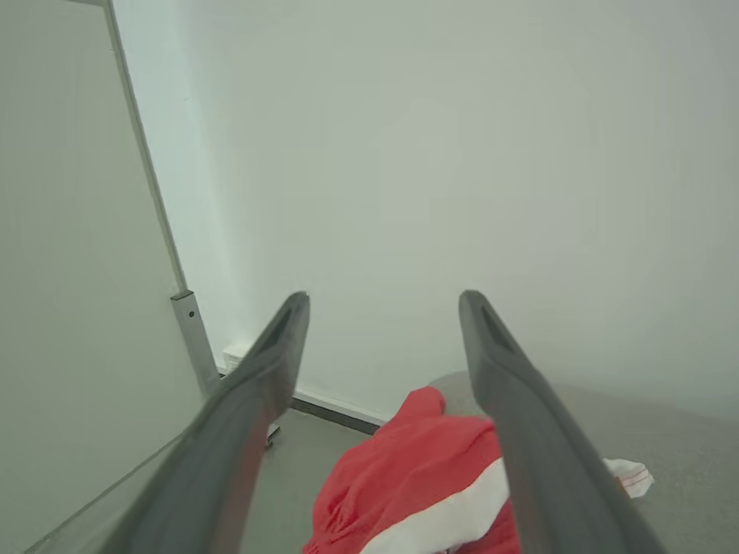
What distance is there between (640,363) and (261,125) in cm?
73.7

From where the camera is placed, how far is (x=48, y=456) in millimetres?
605

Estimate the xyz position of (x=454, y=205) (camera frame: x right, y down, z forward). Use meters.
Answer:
(0.130, -0.108, 0.569)

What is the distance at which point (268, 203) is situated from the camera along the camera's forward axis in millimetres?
760

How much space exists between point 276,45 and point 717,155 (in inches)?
25.98

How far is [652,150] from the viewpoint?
42.6 cm

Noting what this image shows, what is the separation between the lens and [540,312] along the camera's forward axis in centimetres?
55.3

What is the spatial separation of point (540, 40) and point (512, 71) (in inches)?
1.82

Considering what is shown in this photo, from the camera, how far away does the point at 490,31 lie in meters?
0.473

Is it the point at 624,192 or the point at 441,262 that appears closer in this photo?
the point at 624,192

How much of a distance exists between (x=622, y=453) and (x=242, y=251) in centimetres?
75.4

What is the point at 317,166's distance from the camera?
0.673 meters

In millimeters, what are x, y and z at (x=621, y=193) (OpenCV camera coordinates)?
(316, -105, 456)

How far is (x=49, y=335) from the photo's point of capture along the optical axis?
0.587 metres

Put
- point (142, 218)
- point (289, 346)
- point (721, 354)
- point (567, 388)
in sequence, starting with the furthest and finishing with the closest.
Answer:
point (142, 218)
point (567, 388)
point (721, 354)
point (289, 346)

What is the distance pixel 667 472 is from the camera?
32.5cm

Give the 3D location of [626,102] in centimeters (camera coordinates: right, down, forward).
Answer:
(30.5, -20.7, 42.5)

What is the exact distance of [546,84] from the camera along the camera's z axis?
46.1 centimetres

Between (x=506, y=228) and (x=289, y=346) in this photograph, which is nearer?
(x=289, y=346)

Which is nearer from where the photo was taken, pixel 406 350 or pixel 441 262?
pixel 441 262

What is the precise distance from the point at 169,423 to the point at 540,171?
2.705ft

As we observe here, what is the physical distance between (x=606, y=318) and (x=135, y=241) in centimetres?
77.5

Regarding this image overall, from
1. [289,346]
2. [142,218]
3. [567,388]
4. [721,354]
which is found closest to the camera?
[289,346]
